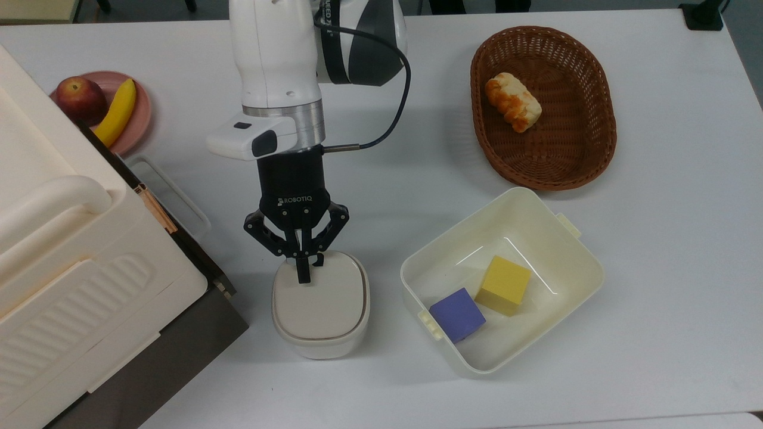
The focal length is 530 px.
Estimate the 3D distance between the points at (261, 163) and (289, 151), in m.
0.037
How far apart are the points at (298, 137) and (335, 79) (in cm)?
11.3
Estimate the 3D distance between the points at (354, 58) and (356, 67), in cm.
1.2
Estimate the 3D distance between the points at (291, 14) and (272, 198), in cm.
20.7
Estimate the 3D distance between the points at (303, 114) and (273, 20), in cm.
9.7
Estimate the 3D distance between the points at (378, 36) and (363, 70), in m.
0.045
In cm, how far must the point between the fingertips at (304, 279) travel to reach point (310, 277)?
1.2
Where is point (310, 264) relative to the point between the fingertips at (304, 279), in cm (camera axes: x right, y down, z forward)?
1.0, -2.0, -1.4
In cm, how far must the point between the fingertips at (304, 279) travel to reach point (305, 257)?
3.7
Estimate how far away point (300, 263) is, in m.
0.660
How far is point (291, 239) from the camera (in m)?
0.638
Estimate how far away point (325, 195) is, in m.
0.630
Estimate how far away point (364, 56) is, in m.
0.597
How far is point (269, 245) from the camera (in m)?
0.643
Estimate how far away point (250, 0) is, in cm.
51.6
